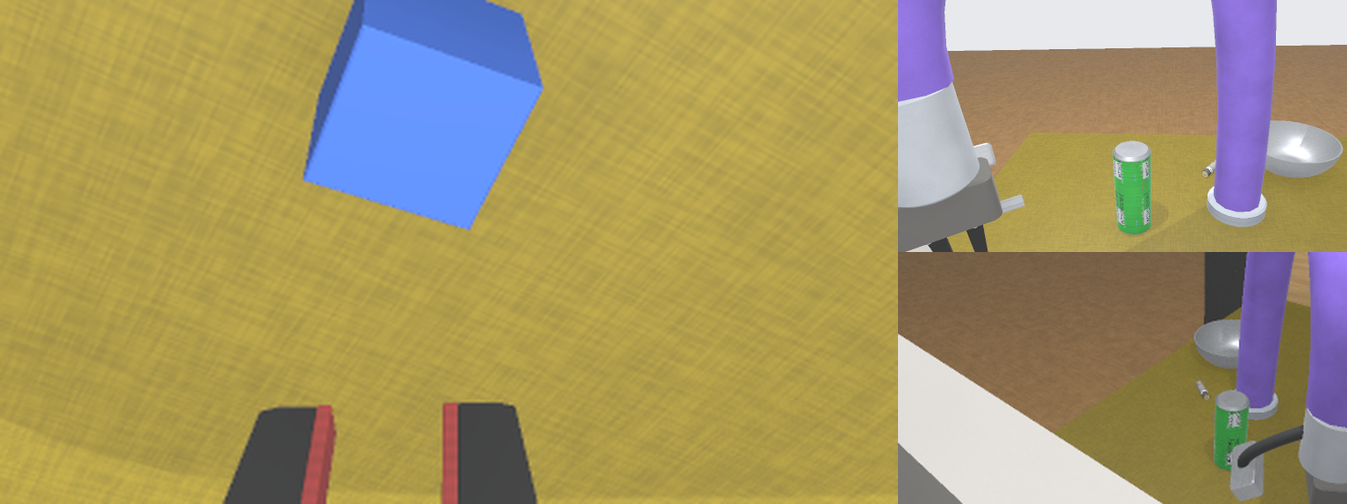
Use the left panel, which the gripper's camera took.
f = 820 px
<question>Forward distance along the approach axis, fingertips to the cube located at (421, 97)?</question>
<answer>About 7.3 centimeters.</answer>
